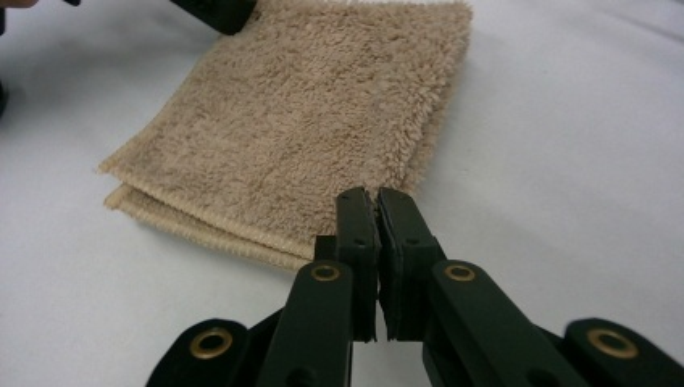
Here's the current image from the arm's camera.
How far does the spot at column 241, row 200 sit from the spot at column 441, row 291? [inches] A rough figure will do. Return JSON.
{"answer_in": 4}
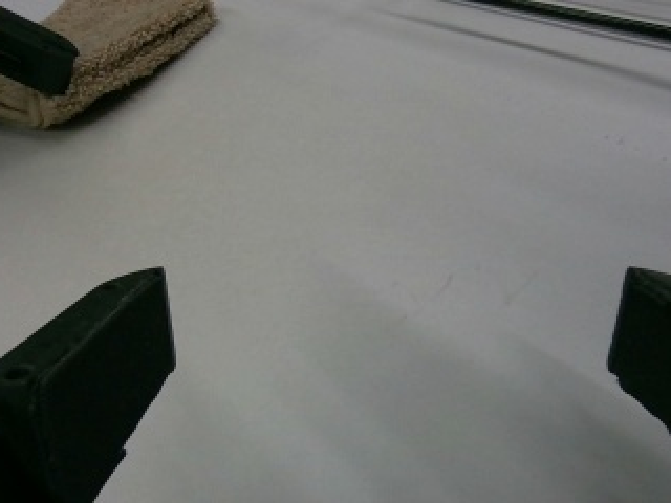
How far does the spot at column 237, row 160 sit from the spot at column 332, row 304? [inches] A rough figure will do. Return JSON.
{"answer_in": 4}
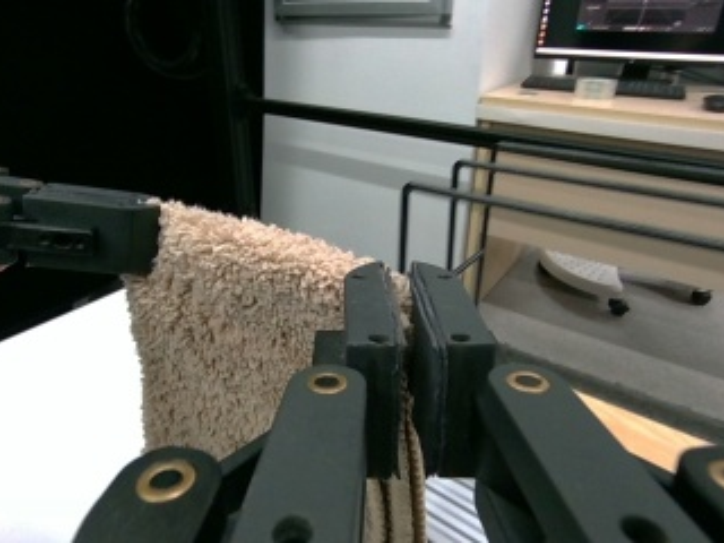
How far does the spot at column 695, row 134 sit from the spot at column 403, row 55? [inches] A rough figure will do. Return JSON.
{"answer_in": 31}
